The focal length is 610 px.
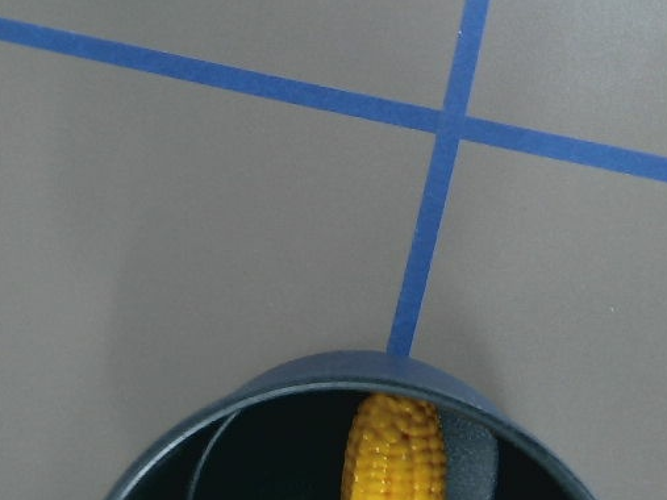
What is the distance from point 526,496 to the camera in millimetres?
244

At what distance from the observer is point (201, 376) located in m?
0.264

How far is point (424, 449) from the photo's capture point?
0.720 ft

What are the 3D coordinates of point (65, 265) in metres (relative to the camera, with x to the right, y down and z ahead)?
(-0.119, 0.007, 0.268)

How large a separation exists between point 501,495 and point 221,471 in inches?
4.54

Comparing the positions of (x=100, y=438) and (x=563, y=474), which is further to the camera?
(x=100, y=438)

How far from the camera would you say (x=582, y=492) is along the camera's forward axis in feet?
0.546

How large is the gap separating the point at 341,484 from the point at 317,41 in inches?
7.33

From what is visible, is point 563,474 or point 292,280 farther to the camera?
point 292,280

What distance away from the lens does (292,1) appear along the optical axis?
261 millimetres

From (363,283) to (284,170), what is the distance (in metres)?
0.059

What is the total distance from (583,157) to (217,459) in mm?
198

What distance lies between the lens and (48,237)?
0.880 ft

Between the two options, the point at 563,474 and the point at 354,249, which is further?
the point at 354,249

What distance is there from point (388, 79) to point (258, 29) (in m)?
0.061

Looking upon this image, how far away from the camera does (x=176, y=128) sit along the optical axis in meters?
0.264

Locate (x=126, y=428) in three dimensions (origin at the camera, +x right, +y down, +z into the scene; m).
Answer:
(-0.091, 0.078, 0.266)

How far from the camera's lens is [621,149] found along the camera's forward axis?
252mm

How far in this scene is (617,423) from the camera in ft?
0.828

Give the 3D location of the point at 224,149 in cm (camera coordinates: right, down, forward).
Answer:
(-4.7, -4.4, 26.3)
